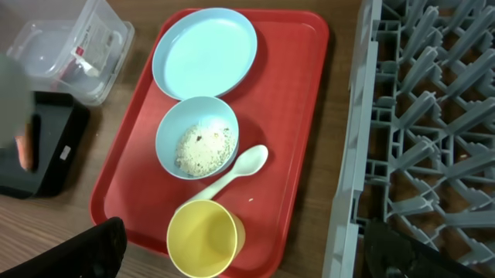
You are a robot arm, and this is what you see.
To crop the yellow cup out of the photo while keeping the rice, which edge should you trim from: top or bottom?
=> Bottom
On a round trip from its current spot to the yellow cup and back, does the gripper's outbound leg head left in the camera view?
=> Yes
